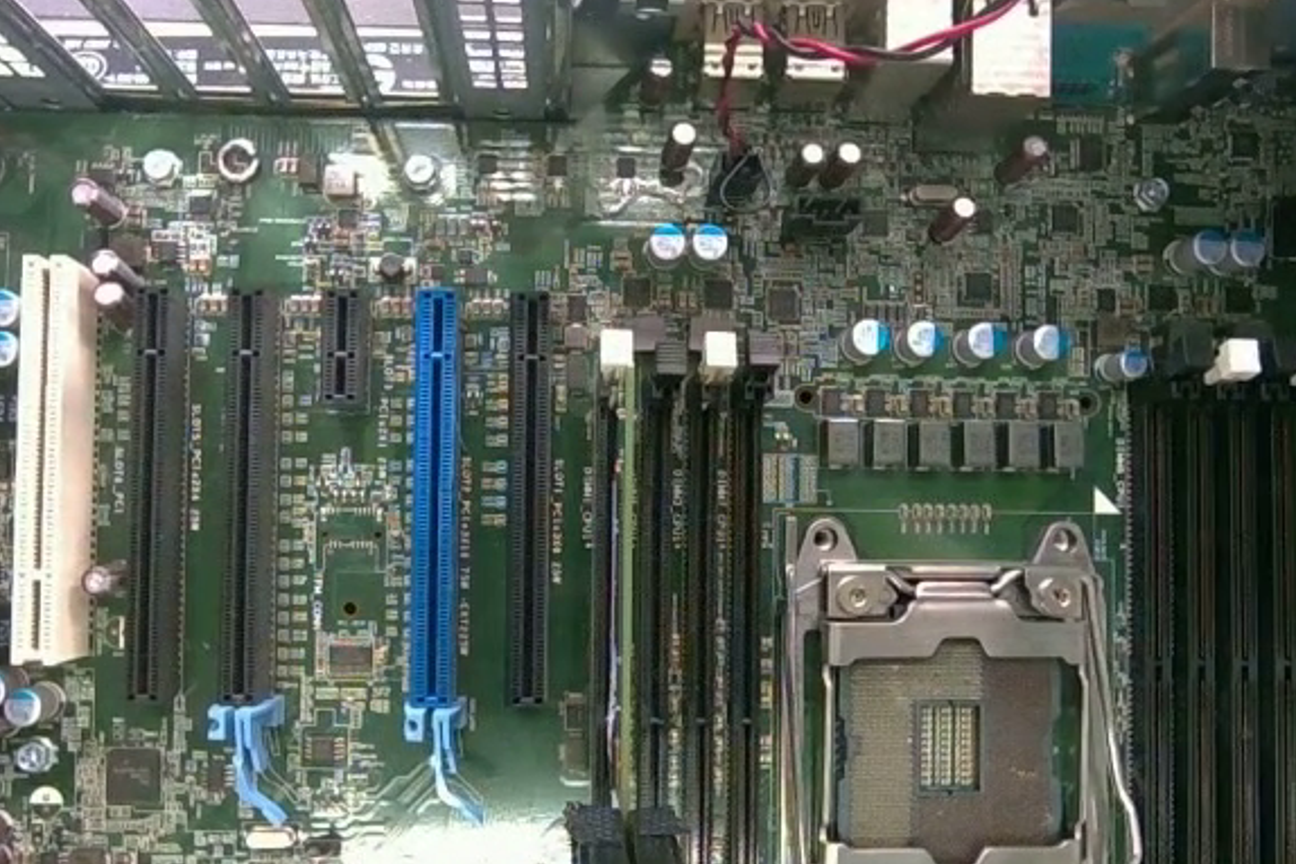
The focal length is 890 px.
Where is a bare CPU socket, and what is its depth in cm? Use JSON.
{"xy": [947, 729], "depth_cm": 20.1}
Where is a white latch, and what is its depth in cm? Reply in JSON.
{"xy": [617, 350], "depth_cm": 18.6}
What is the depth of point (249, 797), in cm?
18.4
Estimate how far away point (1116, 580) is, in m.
0.207
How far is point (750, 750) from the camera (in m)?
0.201
